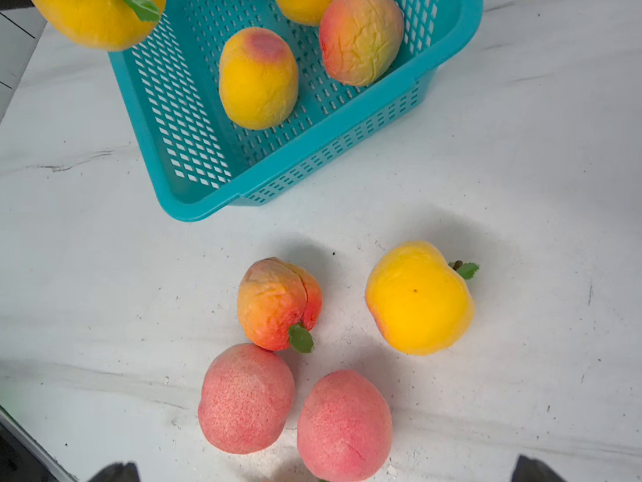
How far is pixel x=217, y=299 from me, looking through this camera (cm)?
38.8 centimetres
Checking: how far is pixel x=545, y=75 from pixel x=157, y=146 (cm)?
32.7 centimetres
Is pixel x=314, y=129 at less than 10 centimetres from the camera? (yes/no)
No
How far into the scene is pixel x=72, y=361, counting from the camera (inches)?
16.9 inches
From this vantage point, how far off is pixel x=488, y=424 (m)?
0.295 metres
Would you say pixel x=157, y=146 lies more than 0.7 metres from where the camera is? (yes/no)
No
